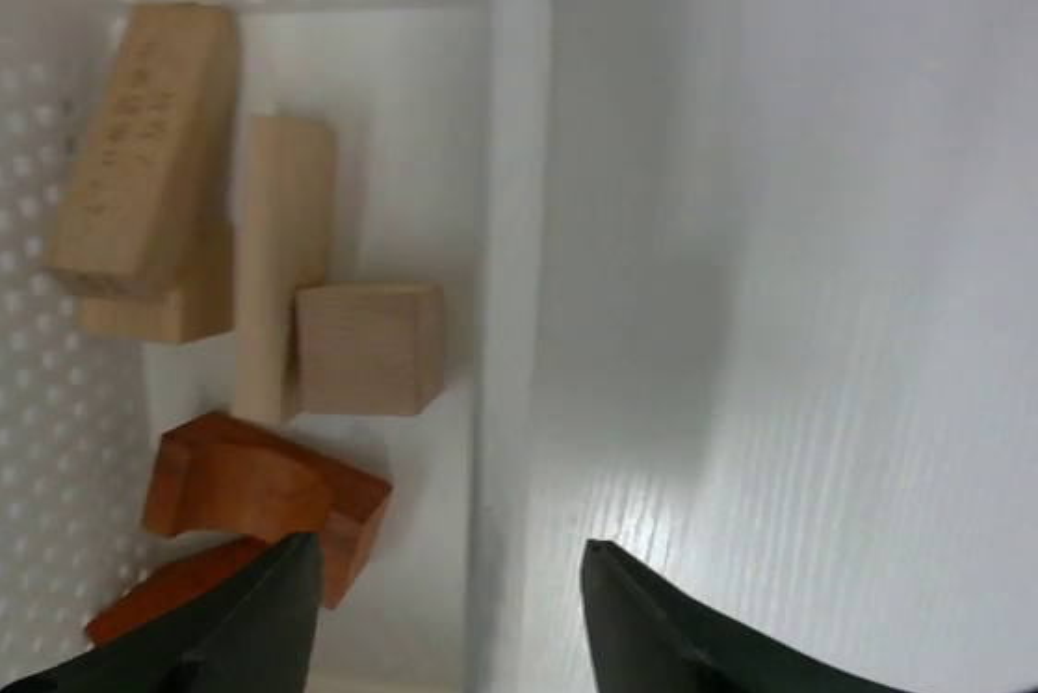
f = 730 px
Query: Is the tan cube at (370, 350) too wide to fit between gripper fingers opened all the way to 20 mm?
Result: Yes.
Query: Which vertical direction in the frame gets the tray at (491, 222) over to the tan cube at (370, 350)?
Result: down
